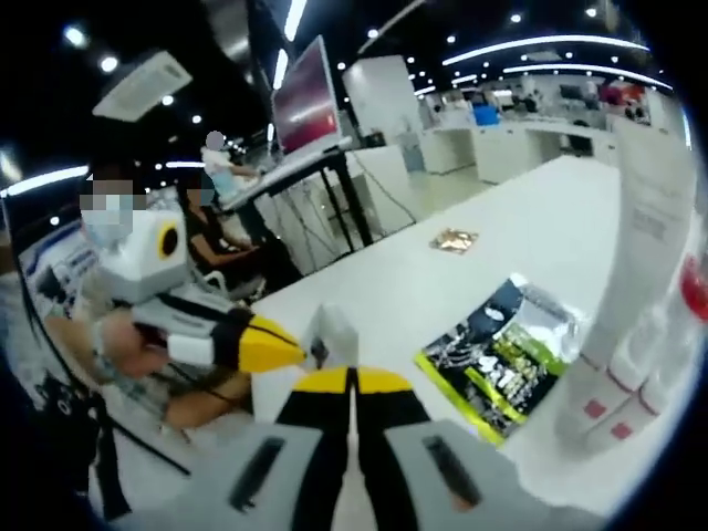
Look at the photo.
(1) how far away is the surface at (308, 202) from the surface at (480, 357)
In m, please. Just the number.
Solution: 1.58
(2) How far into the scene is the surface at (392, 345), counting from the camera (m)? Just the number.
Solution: 0.22
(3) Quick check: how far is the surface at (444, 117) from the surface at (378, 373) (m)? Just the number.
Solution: 3.58
